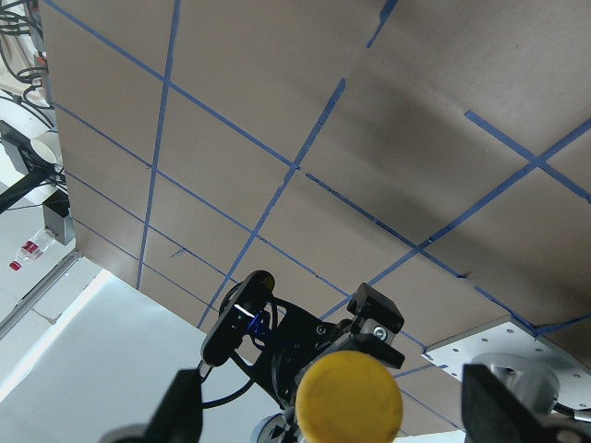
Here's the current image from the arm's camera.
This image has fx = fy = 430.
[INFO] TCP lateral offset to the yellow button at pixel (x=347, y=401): Right: 0.7cm.
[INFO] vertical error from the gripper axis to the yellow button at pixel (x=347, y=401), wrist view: Down: 1.0cm.
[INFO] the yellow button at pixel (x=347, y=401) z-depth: 16.2cm.
